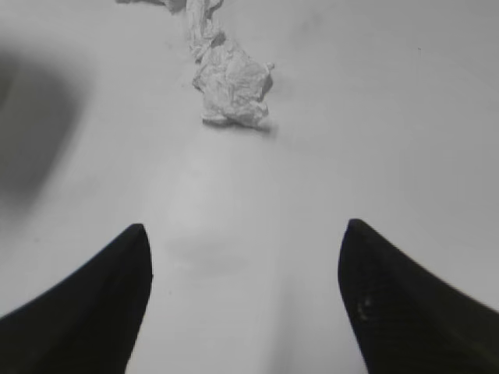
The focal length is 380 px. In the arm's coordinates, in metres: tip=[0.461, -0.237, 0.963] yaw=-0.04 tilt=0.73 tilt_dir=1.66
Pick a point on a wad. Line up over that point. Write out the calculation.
Wad: at (231, 86)
Going straight down, the gripper lands at: (271, 275)
Error right in the picture ≈ -0.029 m
Error up in the picture ≈ 0.158 m
Picture right, in the arm's axes = (cos(yaw), sin(yaw)) = (cos(-0.04), sin(-0.04)) = (0.999, -0.040)
Picture up, in the arm's axes = (-sin(yaw), cos(yaw)) = (0.040, 0.999)
Move = error right × picture right + error up × picture up = -0.029 × (0.999, -0.040) + 0.158 × (0.040, 0.999) = (-0.023, 0.159) m
Goal = tip + move = (0.461, -0.237) + (-0.023, 0.159) = (0.438, -0.078) m
Distance to move = √((-0.023)² + 0.159²) = 0.161 m
Already lined up (within 0.02 m)? 0.161 ≥ 0.02, so no
